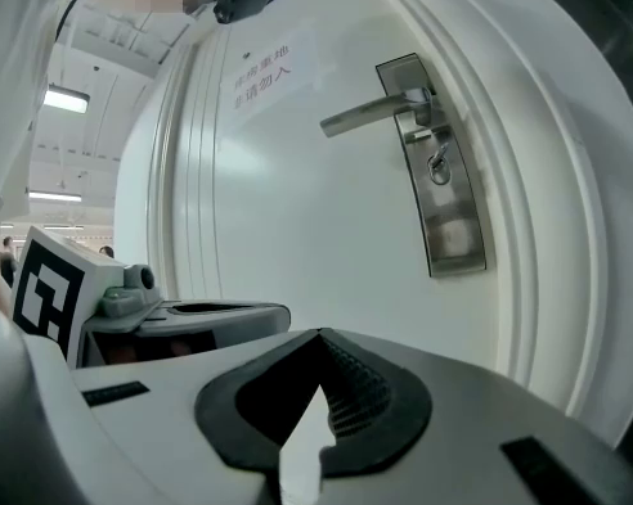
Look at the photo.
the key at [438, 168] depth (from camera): 19.7 centimeters
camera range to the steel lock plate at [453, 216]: 19.6 centimeters
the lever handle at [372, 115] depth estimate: 17.6 centimeters
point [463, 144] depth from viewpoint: 17.8 centimeters
